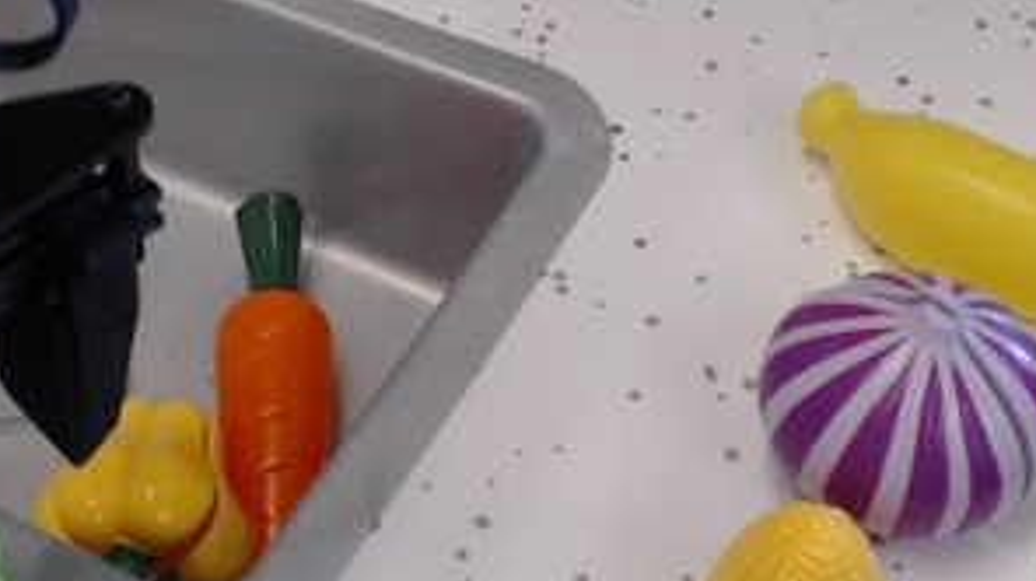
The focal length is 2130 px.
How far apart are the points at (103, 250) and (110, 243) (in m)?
0.002
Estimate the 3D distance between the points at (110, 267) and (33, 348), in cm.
3.2
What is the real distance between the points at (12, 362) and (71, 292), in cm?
4.6
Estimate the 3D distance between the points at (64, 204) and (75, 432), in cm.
4.8
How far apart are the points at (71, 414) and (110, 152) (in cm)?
5.4
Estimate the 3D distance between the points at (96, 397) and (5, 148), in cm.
5.2
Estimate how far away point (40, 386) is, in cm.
38.2
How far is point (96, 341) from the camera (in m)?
0.361
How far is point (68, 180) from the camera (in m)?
0.342
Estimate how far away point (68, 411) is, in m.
0.375
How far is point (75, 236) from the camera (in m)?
0.351
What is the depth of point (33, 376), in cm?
38.3
